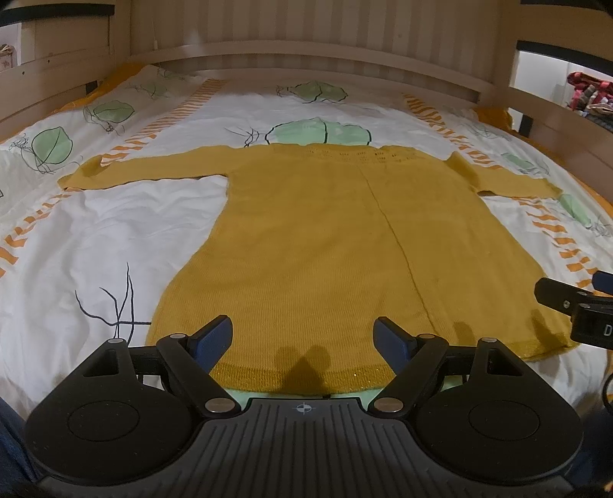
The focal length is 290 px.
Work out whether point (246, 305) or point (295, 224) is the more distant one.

Point (295, 224)

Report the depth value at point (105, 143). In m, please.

Approximately 0.529 m

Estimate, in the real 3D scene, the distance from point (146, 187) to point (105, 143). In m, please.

Approximately 0.353 m

